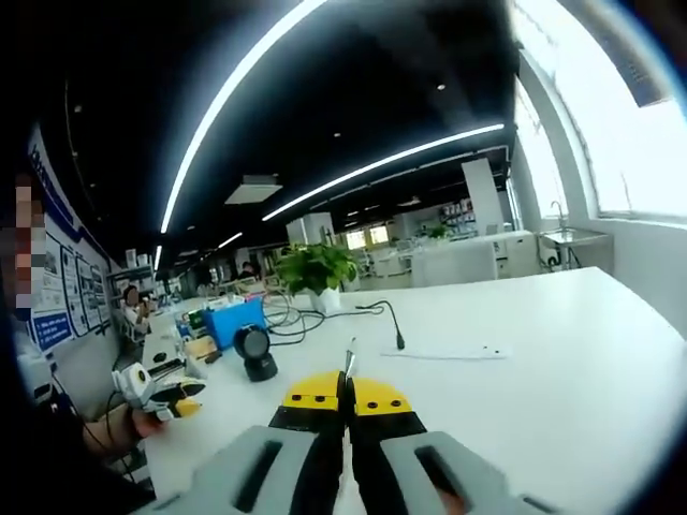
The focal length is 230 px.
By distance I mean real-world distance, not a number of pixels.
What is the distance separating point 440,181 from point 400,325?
17.528ft

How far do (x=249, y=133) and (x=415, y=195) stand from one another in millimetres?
4018

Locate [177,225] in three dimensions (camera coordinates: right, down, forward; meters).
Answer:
(-4.458, -0.968, 4.298)

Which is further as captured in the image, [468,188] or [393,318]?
[468,188]

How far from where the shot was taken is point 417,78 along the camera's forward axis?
1956 millimetres

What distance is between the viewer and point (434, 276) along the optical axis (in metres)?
1.120

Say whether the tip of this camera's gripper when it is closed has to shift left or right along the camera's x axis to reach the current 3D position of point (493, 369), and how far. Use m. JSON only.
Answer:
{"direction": "right", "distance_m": 0.234}

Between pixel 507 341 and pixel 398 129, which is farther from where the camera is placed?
pixel 398 129

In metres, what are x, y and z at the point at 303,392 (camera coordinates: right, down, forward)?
(-0.022, 0.053, 0.082)

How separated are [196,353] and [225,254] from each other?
5.728 metres

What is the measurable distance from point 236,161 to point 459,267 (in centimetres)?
347.5

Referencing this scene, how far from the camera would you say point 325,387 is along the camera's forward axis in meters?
0.086

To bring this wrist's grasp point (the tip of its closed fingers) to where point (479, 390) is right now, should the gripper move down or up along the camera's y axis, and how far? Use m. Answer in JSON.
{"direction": "down", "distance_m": 0.149}

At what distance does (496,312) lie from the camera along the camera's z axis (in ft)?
1.794

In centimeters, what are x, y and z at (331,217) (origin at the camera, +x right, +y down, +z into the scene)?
(-63.1, -115.3, 543.1)

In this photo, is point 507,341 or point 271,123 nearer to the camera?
point 507,341

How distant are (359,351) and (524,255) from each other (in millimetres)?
2556

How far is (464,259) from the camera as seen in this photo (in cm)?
102.3

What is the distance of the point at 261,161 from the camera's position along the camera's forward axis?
3.204m

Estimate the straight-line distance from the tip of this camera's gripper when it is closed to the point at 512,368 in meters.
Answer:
0.343

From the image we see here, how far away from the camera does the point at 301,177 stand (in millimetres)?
4167

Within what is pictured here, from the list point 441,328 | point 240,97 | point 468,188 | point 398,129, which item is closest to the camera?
point 441,328

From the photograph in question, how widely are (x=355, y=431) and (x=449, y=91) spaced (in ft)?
11.172

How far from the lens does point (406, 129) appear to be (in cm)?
310.5

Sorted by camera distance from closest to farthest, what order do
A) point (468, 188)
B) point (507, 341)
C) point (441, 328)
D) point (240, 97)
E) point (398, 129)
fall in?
point (507, 341) < point (441, 328) < point (240, 97) < point (398, 129) < point (468, 188)

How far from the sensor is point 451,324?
57.1 centimetres

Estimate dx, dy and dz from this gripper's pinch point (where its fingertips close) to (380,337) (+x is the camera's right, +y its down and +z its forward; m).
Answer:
(0.054, 0.149, 0.487)
